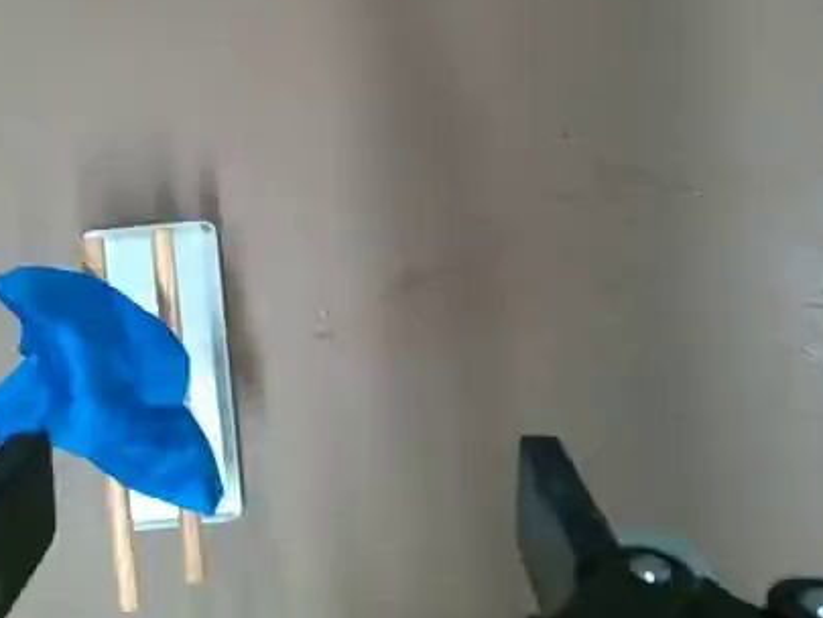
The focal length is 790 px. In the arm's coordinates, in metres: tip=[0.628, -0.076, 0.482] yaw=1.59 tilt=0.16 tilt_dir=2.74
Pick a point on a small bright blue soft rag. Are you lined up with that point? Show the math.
Small bright blue soft rag: pixel (100, 383)
Spot straight below the gripper: (293, 267)
Offset right in the image ≈ -0.112 m
Offset up in the image ≈ -0.053 m
Image right, in the arm's axes = (cos(yaw), sin(yaw)) = (cos(1.59), sin(1.59)) = (-0.019, 1.000)
Image up, in the arm's axes = (-sin(yaw), cos(yaw)) = (-1.000, -0.019)
Move = offset right × image right + offset up × image up = -0.112 × (-0.019, 1.000) + (-0.053) × (-1.000, -0.019) = (0.055, -0.111) m
New position = tip + move = (0.628, -0.076) + (0.055, -0.111) = (0.683, -0.187) m
Length of the move = √(0.055² + (-0.111)²) = 0.124 m
Lined up (within 0.02 m)? 0.124 ≥ 0.02, so no
